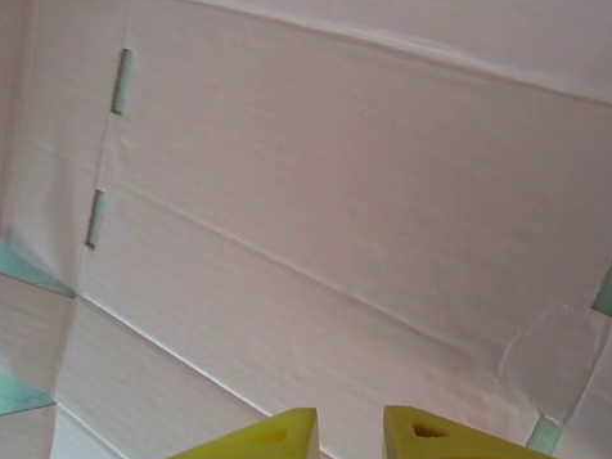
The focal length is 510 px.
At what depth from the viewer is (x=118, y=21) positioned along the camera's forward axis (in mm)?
160

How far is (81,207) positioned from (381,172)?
0.356 ft

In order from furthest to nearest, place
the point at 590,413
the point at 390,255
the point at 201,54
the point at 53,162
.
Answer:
the point at 53,162
the point at 201,54
the point at 390,255
the point at 590,413

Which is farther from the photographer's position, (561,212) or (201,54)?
(201,54)

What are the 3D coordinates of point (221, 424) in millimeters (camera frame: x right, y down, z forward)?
(-25, 58, 149)

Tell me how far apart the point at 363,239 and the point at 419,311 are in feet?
0.07

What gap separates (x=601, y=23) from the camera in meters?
0.09

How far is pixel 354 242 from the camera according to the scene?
12.3cm

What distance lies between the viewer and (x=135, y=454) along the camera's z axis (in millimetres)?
169

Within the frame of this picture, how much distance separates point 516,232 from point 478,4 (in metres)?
0.05

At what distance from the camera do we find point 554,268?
10.0 cm

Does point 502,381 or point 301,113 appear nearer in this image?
point 502,381

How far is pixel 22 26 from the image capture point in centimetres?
18.4

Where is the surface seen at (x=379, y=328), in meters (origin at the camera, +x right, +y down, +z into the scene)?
(0.018, 0.024, 0.121)

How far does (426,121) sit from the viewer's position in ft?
0.37

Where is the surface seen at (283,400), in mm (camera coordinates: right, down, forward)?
(-6, 47, 137)

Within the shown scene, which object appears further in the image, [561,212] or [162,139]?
[162,139]

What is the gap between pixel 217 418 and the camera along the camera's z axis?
149mm

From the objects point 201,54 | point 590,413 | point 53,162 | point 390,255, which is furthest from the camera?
point 53,162

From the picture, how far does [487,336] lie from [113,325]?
0.12 m

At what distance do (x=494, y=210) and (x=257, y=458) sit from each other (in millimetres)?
69

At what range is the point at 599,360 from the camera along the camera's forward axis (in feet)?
0.32

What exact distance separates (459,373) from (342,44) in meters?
0.08
